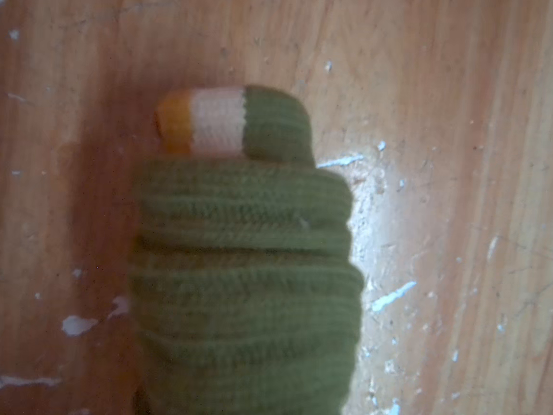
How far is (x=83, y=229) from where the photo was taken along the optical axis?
92 mm

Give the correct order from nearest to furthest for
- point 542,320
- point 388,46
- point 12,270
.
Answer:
point 12,270
point 388,46
point 542,320

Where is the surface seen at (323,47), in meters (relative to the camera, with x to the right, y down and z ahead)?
(0.015, -0.048, 0.108)

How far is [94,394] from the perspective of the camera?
9.5cm

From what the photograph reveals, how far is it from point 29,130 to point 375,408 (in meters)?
0.144

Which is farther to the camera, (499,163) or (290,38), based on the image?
(499,163)

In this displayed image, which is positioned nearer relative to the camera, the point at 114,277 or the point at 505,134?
the point at 114,277

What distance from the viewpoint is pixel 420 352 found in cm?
12.5

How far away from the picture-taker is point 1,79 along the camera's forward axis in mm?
85

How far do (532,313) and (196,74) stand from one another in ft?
0.512

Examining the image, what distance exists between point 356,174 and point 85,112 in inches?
3.41

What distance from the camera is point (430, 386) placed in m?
0.127

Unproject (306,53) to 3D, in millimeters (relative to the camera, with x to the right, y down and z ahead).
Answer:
(9, -46, 107)

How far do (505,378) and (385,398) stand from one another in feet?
0.180

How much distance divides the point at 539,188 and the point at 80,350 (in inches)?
6.87

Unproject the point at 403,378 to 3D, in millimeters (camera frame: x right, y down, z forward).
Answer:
(48, 61, 123)

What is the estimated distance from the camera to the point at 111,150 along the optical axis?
0.305ft

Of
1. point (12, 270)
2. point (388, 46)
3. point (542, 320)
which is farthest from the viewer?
point (542, 320)

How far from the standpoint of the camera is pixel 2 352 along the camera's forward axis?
8.8cm

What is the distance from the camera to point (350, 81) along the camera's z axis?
11.1 centimetres

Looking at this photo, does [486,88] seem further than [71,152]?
Yes

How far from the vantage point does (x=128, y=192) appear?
94 millimetres
